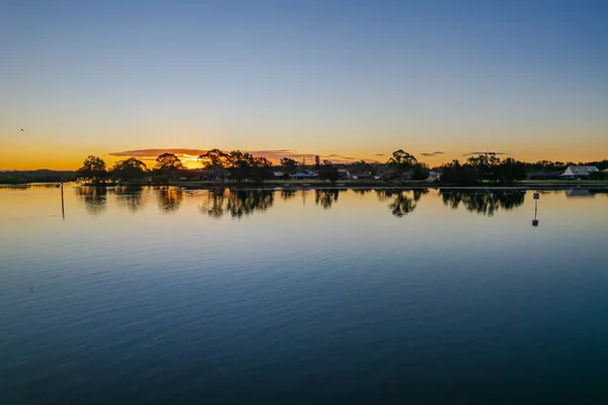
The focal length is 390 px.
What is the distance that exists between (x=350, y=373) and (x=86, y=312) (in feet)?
31.5

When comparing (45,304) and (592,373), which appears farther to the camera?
(45,304)

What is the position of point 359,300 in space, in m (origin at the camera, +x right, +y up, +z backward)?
(2.05, -3.65, -14.49)

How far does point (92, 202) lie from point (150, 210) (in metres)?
19.9

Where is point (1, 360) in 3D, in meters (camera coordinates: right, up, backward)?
(-7.79, -4.07, -10.05)

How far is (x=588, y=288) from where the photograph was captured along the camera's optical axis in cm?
1605

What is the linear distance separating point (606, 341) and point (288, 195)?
70.0 m

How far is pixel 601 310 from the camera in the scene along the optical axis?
44.2 ft

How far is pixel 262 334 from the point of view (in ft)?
38.1

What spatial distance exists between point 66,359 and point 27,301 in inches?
243

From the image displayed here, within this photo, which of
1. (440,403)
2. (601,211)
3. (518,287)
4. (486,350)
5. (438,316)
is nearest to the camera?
(440,403)

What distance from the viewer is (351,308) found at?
1375 centimetres

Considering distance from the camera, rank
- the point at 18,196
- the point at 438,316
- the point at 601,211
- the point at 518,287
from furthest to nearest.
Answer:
the point at 18,196 > the point at 601,211 > the point at 518,287 > the point at 438,316

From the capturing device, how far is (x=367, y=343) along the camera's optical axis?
10938 mm

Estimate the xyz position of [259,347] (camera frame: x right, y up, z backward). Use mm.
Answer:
(-1217, -3999, -10766)

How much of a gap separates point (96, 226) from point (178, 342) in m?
28.7

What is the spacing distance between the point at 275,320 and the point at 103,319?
568 centimetres

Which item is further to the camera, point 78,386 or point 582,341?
point 582,341

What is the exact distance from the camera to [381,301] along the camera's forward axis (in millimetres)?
14359

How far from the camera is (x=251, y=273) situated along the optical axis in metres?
18.7

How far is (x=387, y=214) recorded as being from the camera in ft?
145

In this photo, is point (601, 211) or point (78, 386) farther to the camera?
point (601, 211)

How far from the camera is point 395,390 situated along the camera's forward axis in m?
8.65
